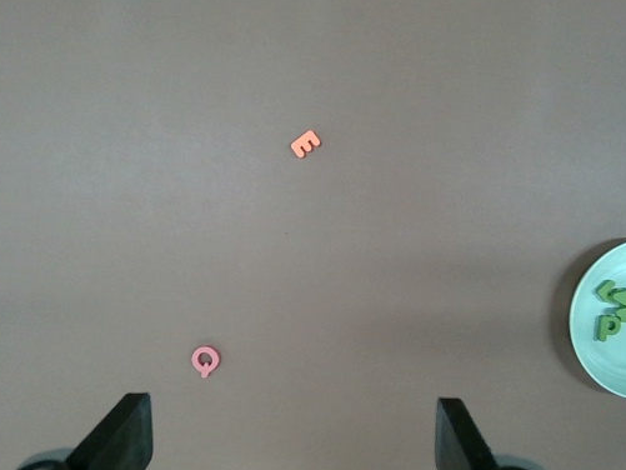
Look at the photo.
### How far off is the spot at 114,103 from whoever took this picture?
0.593 meters

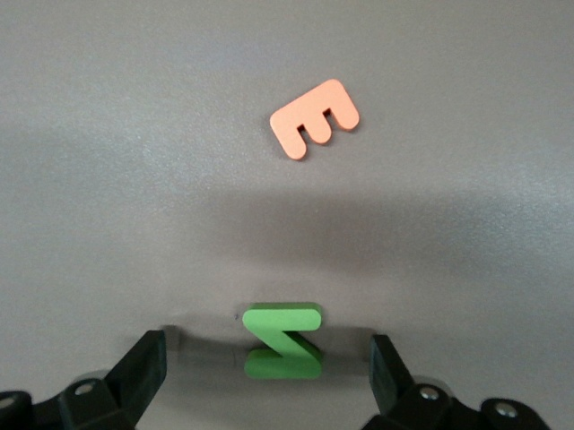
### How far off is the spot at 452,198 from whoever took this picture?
0.142 meters

